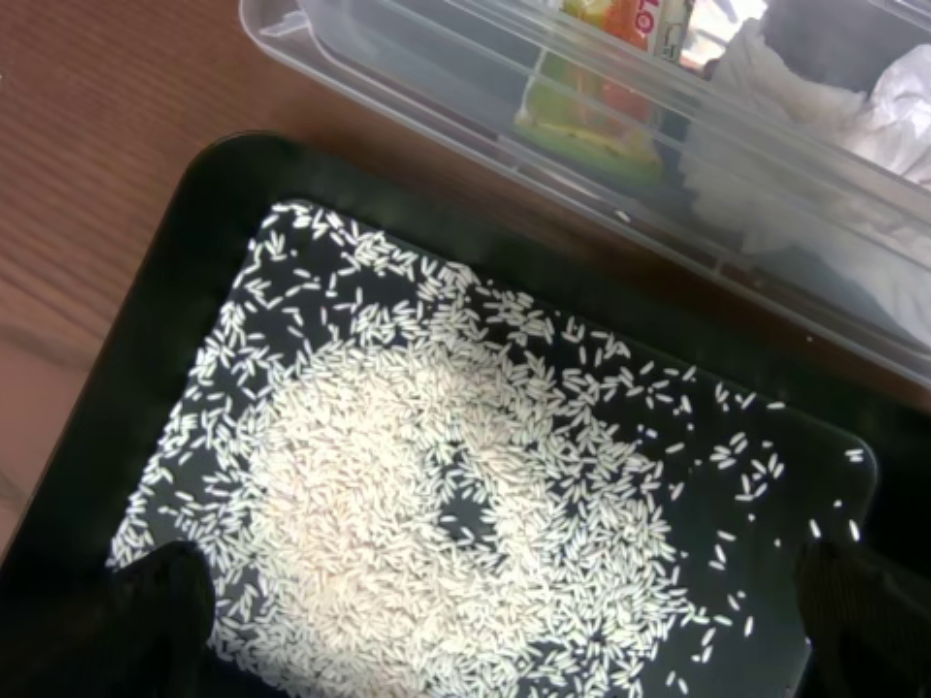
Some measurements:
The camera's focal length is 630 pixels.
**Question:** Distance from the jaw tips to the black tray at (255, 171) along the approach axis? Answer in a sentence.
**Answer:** Only counting the approach direction, the black tray at (255, 171) is forward of the fingertip plane by 15.1 cm.

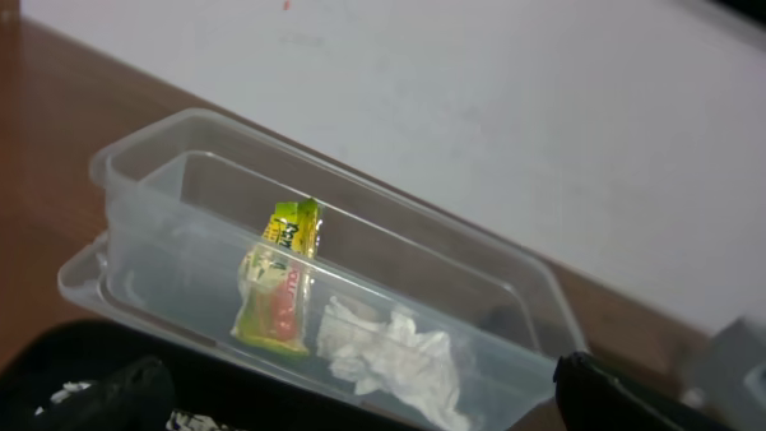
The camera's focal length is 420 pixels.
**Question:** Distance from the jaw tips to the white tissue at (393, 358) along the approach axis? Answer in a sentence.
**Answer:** Only counting the approach direction, the white tissue at (393, 358) is forward of the fingertip plane by 13.0 cm.

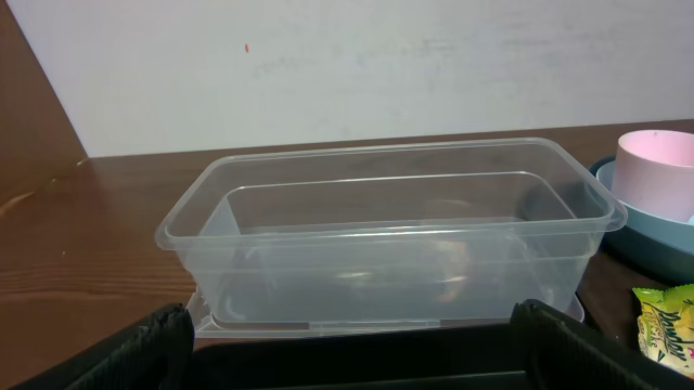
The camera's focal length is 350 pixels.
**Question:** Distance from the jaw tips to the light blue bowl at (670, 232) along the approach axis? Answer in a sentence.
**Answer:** Only counting the approach direction, the light blue bowl at (670, 232) is forward of the fingertip plane by 17.2 cm.

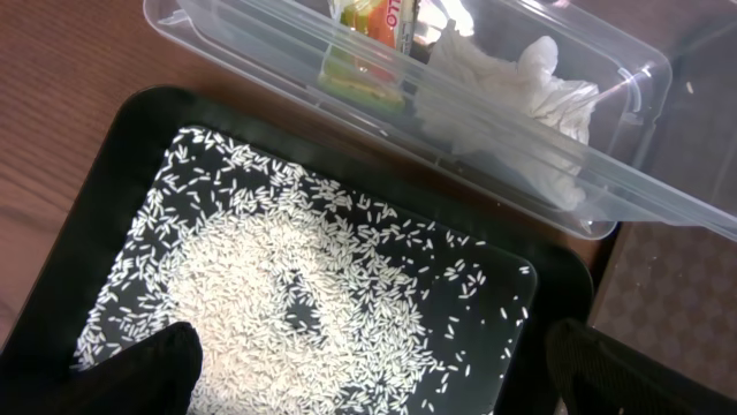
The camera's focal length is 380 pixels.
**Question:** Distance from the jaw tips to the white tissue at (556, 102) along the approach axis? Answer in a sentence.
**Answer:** Only counting the approach direction, the white tissue at (556, 102) is forward of the fingertip plane by 15.0 cm.

